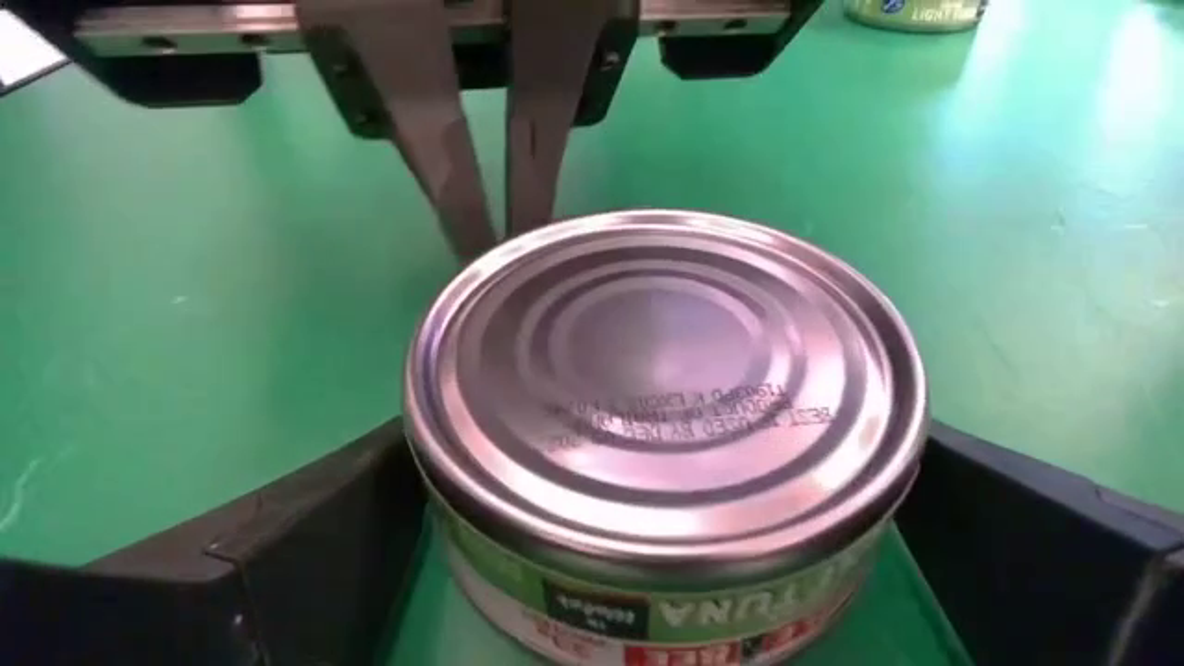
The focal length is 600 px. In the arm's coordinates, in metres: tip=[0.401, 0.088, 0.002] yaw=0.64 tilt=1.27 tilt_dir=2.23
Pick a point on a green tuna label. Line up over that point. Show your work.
Green tuna label: pixel (618, 613)
Spot straight below the gripper: (659, 436)
Gap right in the picture ≈ -0.009 m
Gap up in the picture ≈ -0.038 m
Picture right, in the arm's axes = (cos(yaw), sin(yaw)) = (cos(0.64), sin(0.64)) = (0.802, 0.597)
Picture up, in the arm's axes = (-sin(yaw), cos(yaw)) = (-0.597, 0.802)
Move = gap right × picture right + gap up × picture up = -0.009 × (0.802, 0.597) + (-0.038) × (-0.597, 0.802) = (0.015, -0.036) m
Goal = tip + move = (0.401, 0.088) + (0.015, -0.036) = (0.416, 0.052) m
Distance to move = √(0.015² + (-0.036)²) = 0.039 m
Lined up already (within 0.02 m)? 0.039 ≥ 0.02, so no
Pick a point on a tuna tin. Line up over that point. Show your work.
Tuna tin: pixel (668, 415)
Spot straight below the gripper: (659, 436)
Gap right in the picture ≈ -0.001 m
Gap up in the picture ≈ -0.018 m, ignoring height (the point only appears above the landing spot because of the viewpoint)
Picture right, in the arm's axes = (cos(yaw), sin(yaw)) = (cos(0.64), sin(0.64)) = (0.802, 0.597)
Picture up, in the arm's axes = (-sin(yaw), cos(yaw)) = (-0.597, 0.802)
Move = gap right × picture right + gap up × picture up = -0.001 × (0.802, 0.597) + (-0.018) × (-0.597, 0.802) = (0.010, -0.015) m
Goal = tip + move = (0.401, 0.088) + (0.010, -0.015) = (0.411, 0.073) m
Distance to move = √(0.010² + (-0.015)²) = 0.018 m
Lined up already (within 0.02 m)? 0.018 < 0.02, so yes
